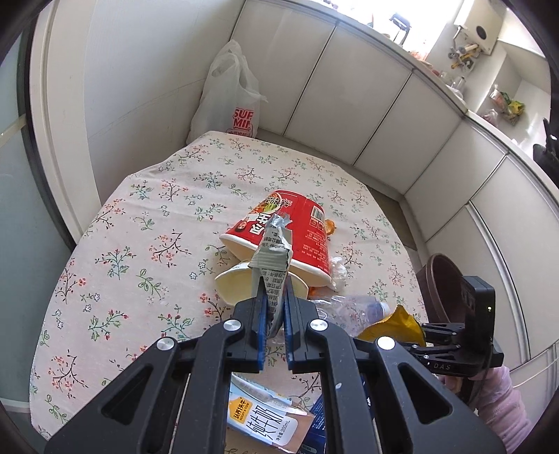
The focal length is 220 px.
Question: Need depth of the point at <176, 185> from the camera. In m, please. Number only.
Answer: 0.327

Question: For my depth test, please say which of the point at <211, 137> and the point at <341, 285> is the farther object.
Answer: point at <211, 137>

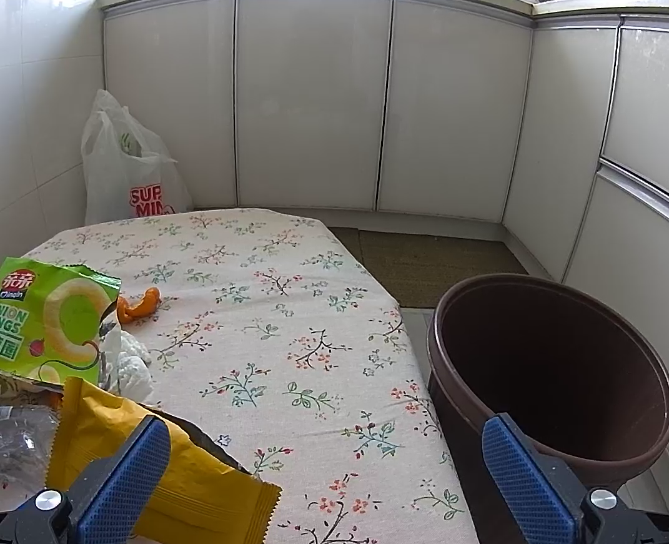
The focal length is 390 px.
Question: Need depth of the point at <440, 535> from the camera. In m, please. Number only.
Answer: 0.184

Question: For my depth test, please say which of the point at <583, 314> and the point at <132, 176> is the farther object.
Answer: point at <132, 176>

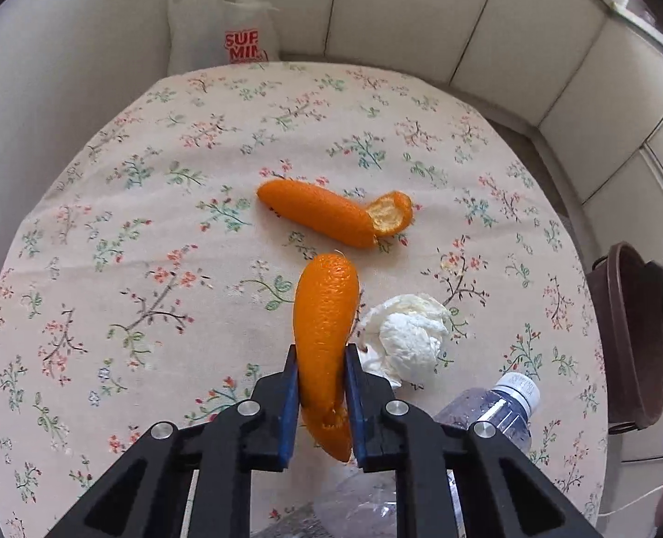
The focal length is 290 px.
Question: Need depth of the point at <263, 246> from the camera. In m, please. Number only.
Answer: 0.180

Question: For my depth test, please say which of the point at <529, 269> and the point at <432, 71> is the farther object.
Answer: point at <432, 71>

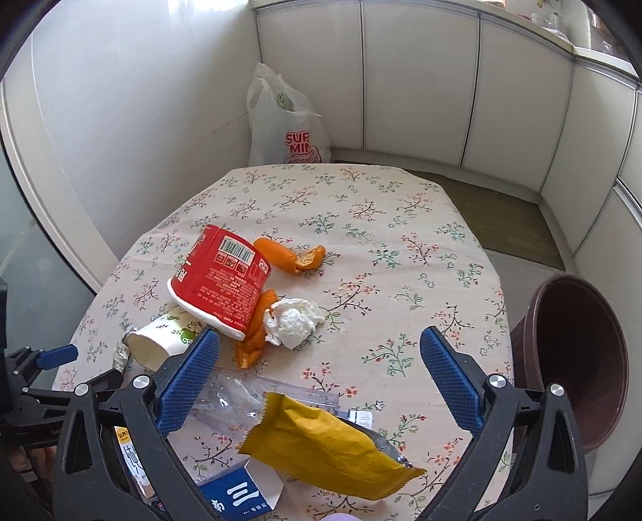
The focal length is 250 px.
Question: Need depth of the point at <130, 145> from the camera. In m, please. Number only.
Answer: 0.401

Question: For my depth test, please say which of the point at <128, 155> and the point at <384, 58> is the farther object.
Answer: point at <384, 58>

